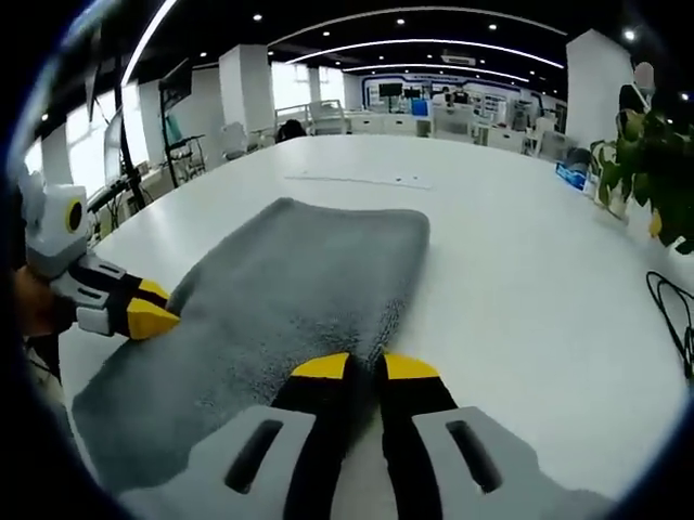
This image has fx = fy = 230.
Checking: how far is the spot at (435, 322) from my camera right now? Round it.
Roughly 0.15 m from the viewpoint.
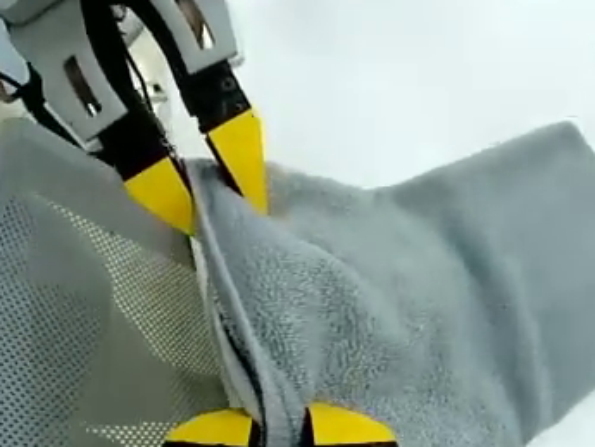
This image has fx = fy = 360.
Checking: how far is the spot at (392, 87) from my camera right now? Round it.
Roughly 0.34 m from the viewpoint.
